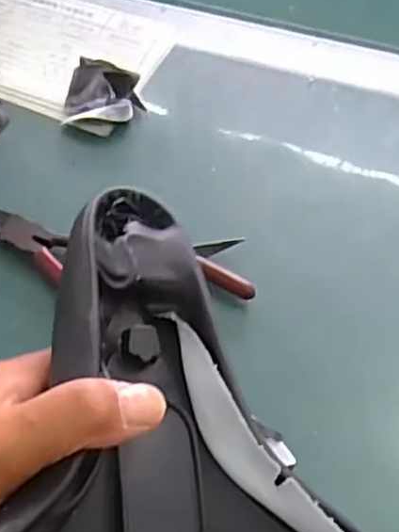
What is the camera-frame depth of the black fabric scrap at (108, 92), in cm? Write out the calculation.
Edge pixels: (68, 87), (145, 110)
True span across the view: about 5.2 cm
Apparent span = sqrt((145 - 68)^2 + (110 - 87)^2) = 80 px
Focal length: about 680 px
Depth = focal length * true span / apparent span = 680 * 5.2 / 80 = 44.2 cm
